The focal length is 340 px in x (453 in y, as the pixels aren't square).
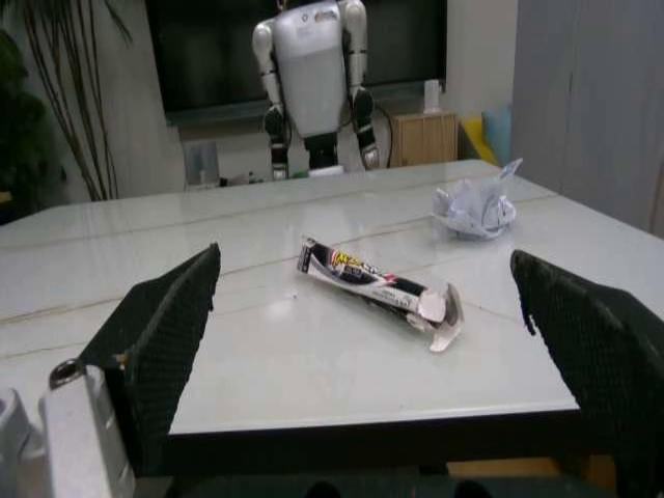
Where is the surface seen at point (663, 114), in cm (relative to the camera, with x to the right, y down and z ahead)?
(89.8, -27.2, 89.5)

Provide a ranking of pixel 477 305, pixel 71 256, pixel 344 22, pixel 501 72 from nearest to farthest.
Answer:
pixel 477 305 → pixel 71 256 → pixel 344 22 → pixel 501 72

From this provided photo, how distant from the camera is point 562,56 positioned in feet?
4.131

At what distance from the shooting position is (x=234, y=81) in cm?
230.6

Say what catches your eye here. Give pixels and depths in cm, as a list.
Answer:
- wrapper (379, 292): 32.5 cm
- paper (476, 209): 44.8 cm

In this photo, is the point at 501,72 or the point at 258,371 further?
the point at 501,72

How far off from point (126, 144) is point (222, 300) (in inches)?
105.65

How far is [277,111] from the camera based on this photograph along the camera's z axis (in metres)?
1.085

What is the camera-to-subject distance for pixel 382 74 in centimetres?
223.7

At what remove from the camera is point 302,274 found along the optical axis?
43.2 cm

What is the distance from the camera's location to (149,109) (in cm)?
249.3

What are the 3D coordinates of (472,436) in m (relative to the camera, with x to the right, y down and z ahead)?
(0.101, 0.098, 0.234)

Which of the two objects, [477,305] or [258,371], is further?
[477,305]

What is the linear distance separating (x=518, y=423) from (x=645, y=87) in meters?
1.128

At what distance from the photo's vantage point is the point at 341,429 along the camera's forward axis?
0.775 feet

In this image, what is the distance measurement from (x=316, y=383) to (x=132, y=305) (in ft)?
0.654

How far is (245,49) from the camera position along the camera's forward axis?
2241 millimetres

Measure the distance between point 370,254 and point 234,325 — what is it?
20.0cm
